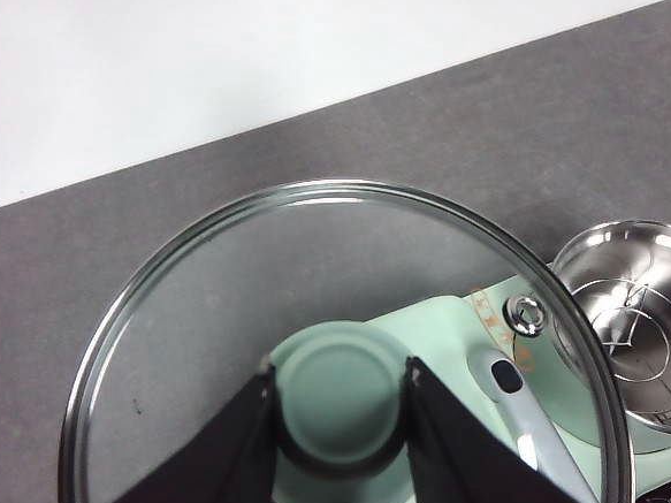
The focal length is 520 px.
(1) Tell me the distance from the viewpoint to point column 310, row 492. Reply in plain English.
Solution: In camera coordinates, point column 310, row 492 has a depth of 11.1 cm.
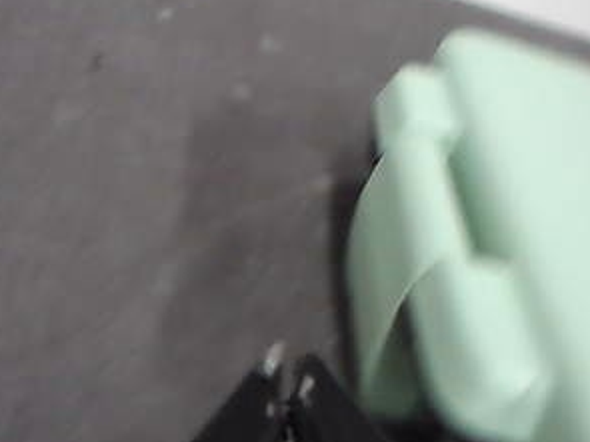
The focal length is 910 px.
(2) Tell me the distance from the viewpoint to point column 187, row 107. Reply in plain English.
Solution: In camera coordinates, point column 187, row 107 has a depth of 45.2 cm.
